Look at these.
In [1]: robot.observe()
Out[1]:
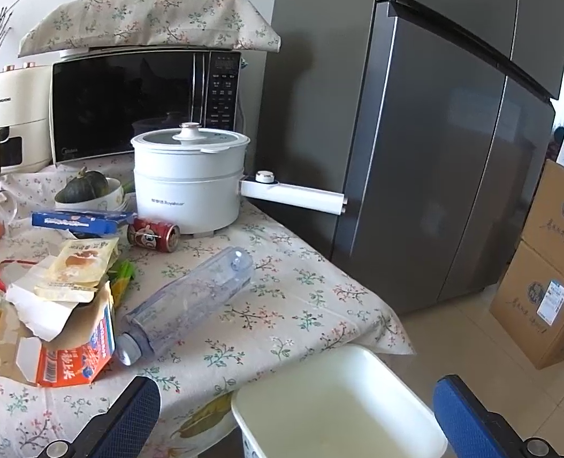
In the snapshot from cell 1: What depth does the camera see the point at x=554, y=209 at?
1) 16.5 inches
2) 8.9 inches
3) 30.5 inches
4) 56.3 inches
3)
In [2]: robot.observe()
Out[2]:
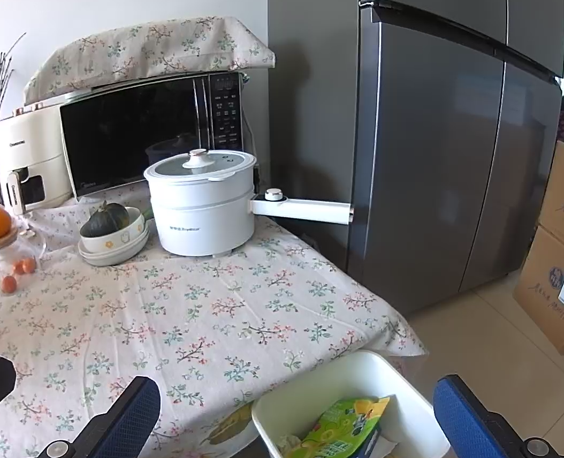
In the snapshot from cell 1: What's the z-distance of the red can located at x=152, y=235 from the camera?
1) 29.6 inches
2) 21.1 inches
2)
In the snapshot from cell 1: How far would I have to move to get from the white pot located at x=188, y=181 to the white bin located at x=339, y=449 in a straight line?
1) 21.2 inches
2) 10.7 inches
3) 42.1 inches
1)
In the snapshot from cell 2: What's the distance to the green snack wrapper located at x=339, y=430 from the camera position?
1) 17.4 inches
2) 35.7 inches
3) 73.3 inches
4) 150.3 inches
1)
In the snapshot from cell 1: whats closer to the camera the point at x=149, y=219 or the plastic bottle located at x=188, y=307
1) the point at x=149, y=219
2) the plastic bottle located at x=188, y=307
2)
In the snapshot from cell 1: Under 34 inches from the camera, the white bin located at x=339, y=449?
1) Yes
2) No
1)
